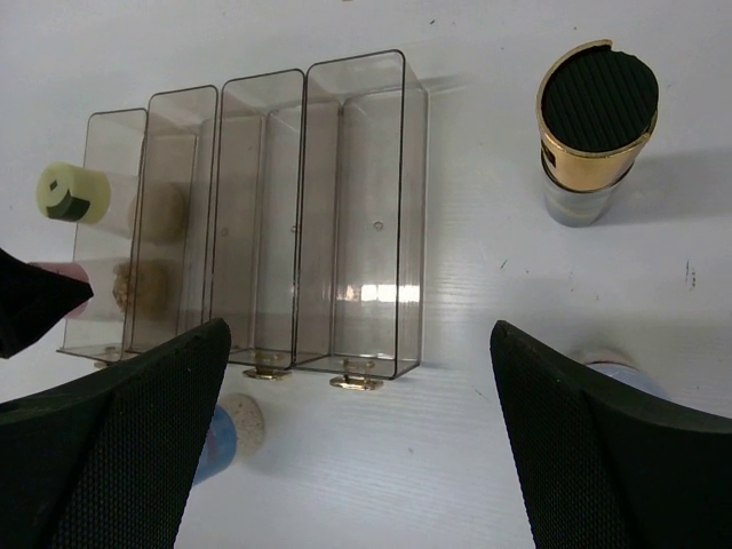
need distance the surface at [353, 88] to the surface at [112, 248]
Around 31.4 centimeters
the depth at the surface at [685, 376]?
Around 28.6 centimeters
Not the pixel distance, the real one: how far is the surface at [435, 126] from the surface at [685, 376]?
Around 24.9 centimeters
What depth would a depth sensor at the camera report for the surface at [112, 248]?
Around 48.0 centimeters
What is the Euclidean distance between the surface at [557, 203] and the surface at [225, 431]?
Around 29.7 centimeters
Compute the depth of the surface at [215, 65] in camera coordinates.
Around 44.3 centimeters
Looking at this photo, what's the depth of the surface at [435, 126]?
Around 35.7 centimeters
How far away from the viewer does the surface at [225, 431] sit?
Around 35.7 centimeters
